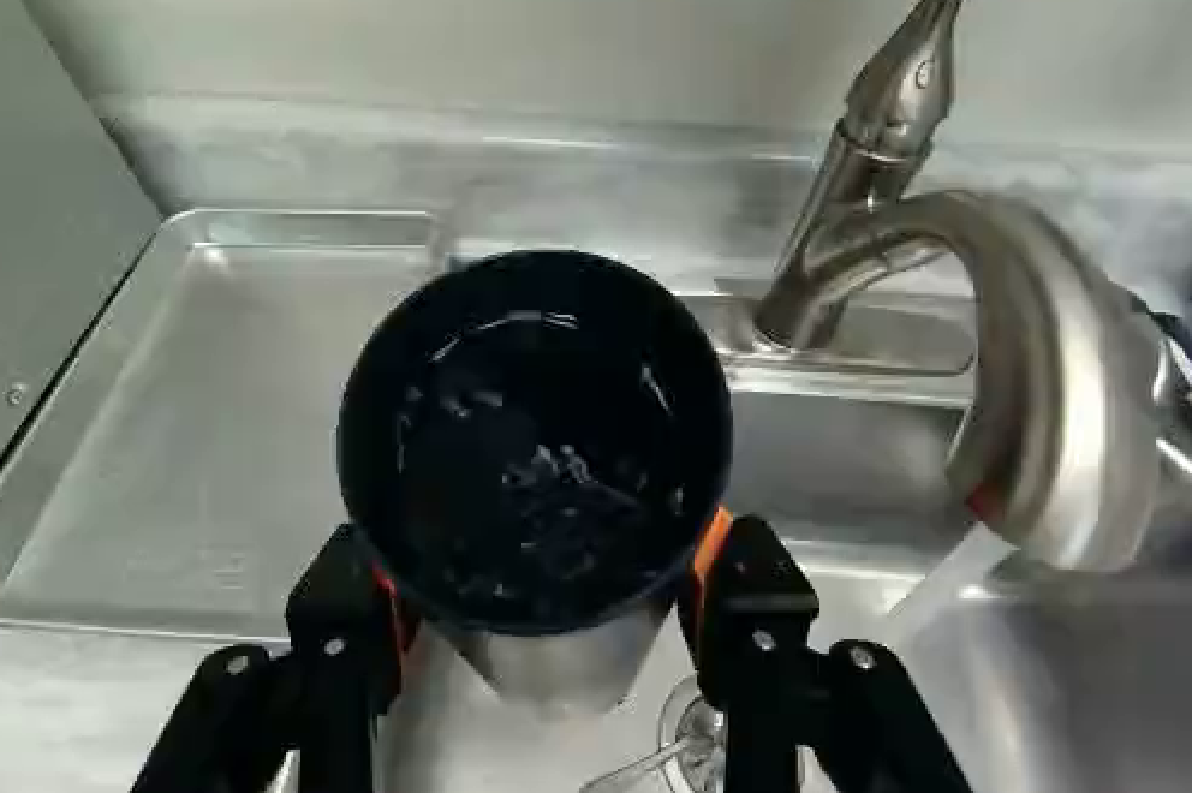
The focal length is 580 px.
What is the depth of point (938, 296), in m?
0.453
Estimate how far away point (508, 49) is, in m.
0.383
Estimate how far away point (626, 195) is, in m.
0.436
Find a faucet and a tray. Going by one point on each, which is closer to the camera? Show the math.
Faucet: at (1053, 452), depth: about 15.7 cm
Tray: at (167, 498), depth: about 34.8 cm
Compare the depths: 15.7 < 34.8
Closer to the camera: faucet
